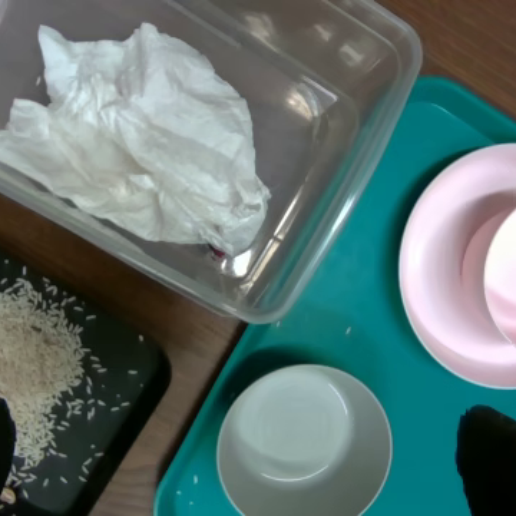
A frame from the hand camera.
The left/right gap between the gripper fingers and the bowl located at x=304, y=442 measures 52 millimeters to the right.
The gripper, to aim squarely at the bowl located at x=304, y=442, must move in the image down.
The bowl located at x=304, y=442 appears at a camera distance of 357 millimeters.
